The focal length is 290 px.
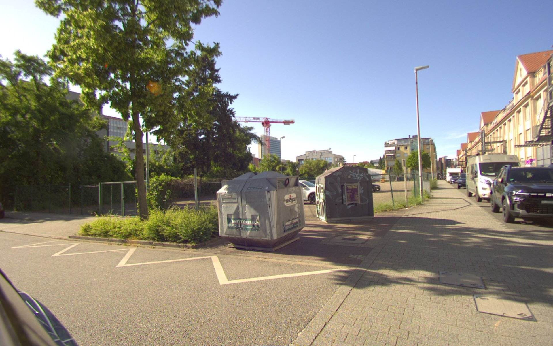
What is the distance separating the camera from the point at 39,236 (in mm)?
10302

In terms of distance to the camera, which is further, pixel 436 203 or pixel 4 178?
pixel 4 178

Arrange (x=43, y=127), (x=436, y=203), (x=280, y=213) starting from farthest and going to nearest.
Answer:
(x=43, y=127) → (x=436, y=203) → (x=280, y=213)

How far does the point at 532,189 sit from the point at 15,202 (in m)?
33.9

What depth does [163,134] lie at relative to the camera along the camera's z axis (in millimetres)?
7762

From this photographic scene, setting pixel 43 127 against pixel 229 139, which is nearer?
pixel 43 127

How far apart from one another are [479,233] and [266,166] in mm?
62206

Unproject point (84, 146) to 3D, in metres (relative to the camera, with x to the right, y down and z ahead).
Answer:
(-17.85, -2.38, 27.28)

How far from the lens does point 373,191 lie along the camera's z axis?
30.9 ft

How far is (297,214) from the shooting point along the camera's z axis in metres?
6.48

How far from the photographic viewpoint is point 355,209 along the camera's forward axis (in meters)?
9.31

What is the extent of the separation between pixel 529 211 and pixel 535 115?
62081mm

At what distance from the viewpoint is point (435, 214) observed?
1034 cm

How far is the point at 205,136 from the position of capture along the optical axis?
39.7 meters

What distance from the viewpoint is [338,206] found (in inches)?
363

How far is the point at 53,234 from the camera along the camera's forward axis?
34.7 feet

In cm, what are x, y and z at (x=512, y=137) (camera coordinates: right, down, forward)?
(5950, -843, 7126)

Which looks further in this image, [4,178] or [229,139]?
[229,139]

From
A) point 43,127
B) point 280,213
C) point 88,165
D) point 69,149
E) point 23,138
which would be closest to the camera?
point 280,213

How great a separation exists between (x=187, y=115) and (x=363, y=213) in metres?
6.94

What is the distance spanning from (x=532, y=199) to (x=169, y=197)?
12.4 metres

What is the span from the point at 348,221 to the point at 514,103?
7695cm

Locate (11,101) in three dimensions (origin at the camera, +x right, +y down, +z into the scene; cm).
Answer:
(-1898, -494, 2088)
